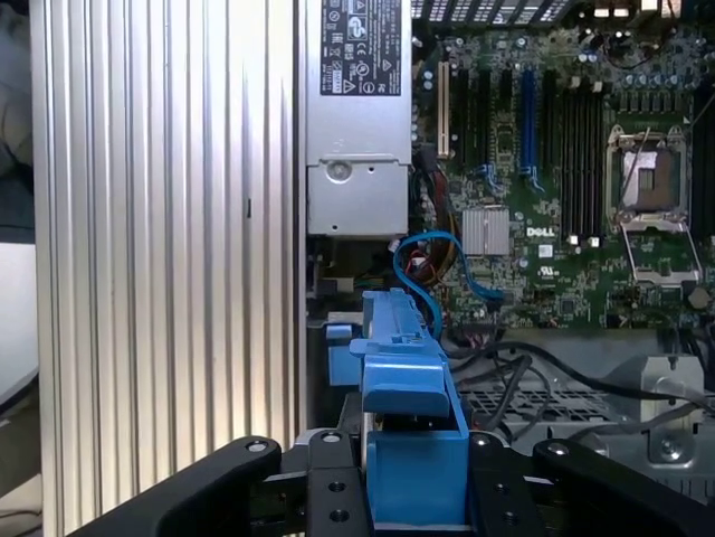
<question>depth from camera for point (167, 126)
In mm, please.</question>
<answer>436 mm</answer>
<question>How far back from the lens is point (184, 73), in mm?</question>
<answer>435 mm</answer>
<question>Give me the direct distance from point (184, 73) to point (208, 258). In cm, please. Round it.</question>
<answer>19 cm</answer>
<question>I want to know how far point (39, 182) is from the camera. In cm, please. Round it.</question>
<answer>44 cm</answer>
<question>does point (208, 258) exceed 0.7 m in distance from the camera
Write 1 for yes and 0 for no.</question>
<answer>0</answer>
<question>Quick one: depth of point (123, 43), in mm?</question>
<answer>433 mm</answer>
